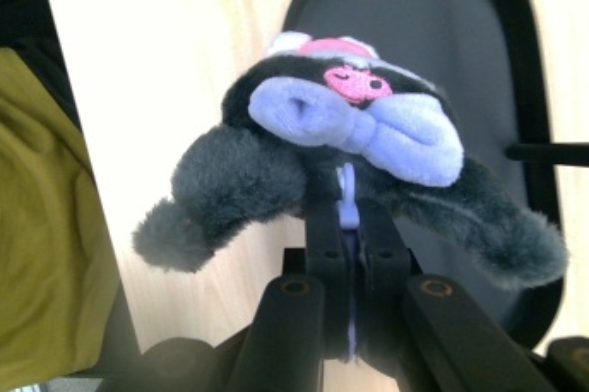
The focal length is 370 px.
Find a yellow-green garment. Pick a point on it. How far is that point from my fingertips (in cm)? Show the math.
Where the fingertips would meet: pixel (338, 233), depth: about 11.2 cm
Yellow-green garment: pixel (16, 223), depth: about 33.3 cm
Forward = object depth - fingertip depth = 33.3 - 11.2 = 22.1 cm
Right of the fingertips: about -27.3 cm
Down from the fingertips: about 0.7 cm
Total distance = sqrt(forward^2 + right^2 + down^2) = sqrt(22.1^2 + (-27.3)^2 + 0.7^2) = 35.1 cm
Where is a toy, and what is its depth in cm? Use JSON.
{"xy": [238, 184], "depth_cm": 9.5}
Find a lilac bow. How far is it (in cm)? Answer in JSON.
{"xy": [367, 120], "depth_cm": 9.0}
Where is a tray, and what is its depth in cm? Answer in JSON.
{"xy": [476, 52], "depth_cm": 24.1}
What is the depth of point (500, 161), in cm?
25.2
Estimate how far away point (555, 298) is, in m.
0.240
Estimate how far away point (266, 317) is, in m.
0.063
